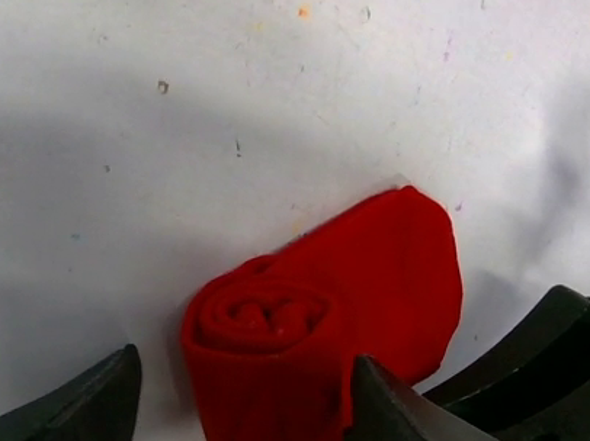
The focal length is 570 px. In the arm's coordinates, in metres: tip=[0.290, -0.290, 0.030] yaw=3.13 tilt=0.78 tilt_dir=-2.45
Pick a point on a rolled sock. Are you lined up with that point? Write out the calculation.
Rolled sock: at (297, 350)
Spot straight below the gripper: (244, 364)
Offset right in the picture ≈ 0.009 m
Offset up in the picture ≈ 0.006 m
Picture right, in the arm's axes = (cos(yaw), sin(yaw)) = (cos(3.13), sin(3.13)) = (-1.000, 0.012)
Picture up, in the arm's axes = (-sin(yaw), cos(yaw)) = (-0.012, -1.000)
Move = offset right * picture right + offset up * picture up = 0.009 * (-1.000, 0.012) + 0.006 * (-0.012, -1.000) = (-0.009, -0.006) m
Target = tip + move = (0.290, -0.290) + (-0.009, -0.006) = (0.281, -0.296) m
Distance to move = sqrt((-0.009)^2 + (-0.006)^2) = 0.011 m
Lined up (within 0.02 m)? 0.011 < 0.02, so yes
